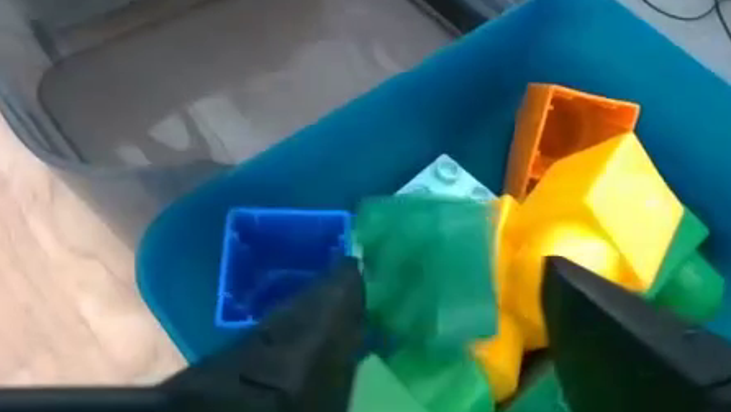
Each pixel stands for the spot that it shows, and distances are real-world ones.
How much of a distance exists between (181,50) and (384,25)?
0.098 meters

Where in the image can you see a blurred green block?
[430,266]

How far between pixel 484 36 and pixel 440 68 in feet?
0.070

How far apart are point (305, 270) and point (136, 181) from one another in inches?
1.78

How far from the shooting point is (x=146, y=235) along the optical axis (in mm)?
124

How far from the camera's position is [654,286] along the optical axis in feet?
0.545

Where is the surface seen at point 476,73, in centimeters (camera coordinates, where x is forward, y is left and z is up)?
(18.3, -3.9, 4.7)

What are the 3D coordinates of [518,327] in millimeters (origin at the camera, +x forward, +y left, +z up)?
(145, -42, -33)

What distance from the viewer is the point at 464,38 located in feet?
0.550

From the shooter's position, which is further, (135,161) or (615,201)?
(135,161)

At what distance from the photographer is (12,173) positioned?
204mm

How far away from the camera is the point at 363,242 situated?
0.139 meters

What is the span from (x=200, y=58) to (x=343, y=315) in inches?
7.46

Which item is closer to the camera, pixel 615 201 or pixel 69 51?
pixel 615 201

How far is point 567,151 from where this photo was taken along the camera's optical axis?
0.600 ft

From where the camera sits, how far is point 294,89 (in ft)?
0.784

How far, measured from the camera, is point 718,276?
0.583 feet

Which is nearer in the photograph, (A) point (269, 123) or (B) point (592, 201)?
(B) point (592, 201)
